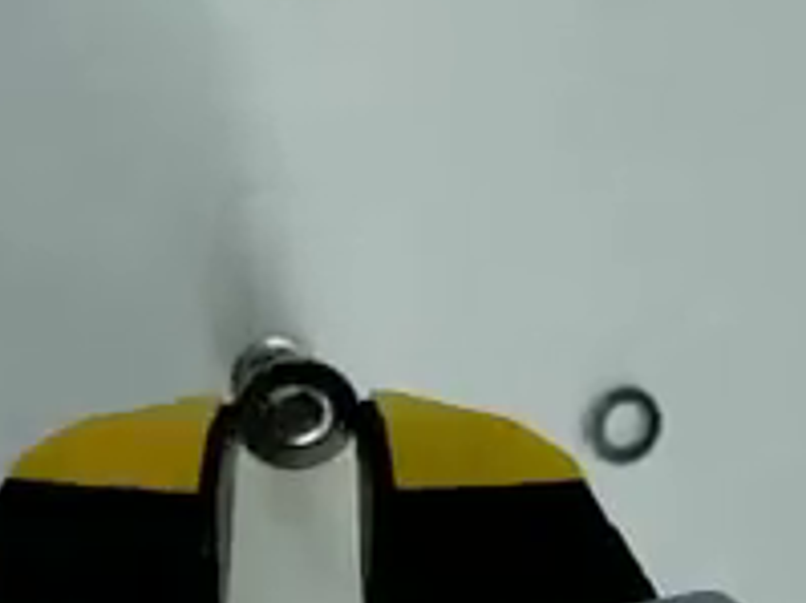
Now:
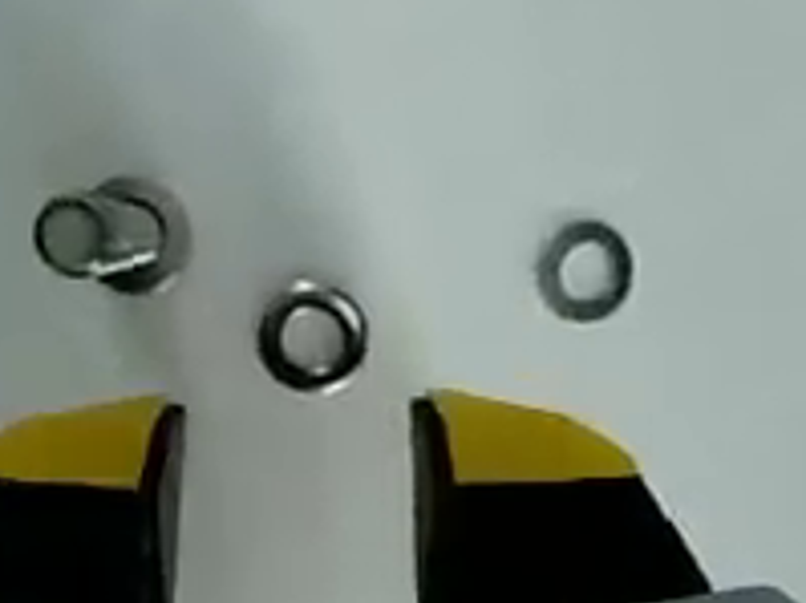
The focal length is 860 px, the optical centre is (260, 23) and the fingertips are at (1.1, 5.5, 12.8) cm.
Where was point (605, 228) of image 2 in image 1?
[639, 392]
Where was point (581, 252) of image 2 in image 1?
[620, 411]
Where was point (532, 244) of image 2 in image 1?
[581, 406]
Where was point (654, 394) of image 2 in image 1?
[669, 510]
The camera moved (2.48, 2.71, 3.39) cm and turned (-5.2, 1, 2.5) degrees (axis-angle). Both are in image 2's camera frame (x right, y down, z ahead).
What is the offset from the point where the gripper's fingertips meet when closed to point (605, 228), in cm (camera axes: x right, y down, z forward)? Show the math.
Same point in image 1: (639, 392)
Lens distortion: too large to triangulate
Depth ~ 15.1 cm
Right of the camera ~ 6.6 cm
Down from the camera ~ 3.9 cm
From the fingertips = (right, down, depth) - fingertips = (6.6, 3.9, 15.1) - (1.1, 5.5, 12.8) = (5.5, -1.6, 2.3) cm
Is that point where the fingertips would close? no
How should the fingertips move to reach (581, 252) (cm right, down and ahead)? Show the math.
Same point in image 1: (620, 411)
Lens distortion: too large to triangulate
Depth ~ 15.1 cm
Right of the camera ~ 6.1 cm
Down from the camera ~ 4.4 cm
From the fingertips = (right, down, depth) - fingertips = (6.1, 4.4, 15.1) - (1.1, 5.5, 12.8) = (5.0, -1.1, 2.3) cm
Is that point where the fingertips would close? no
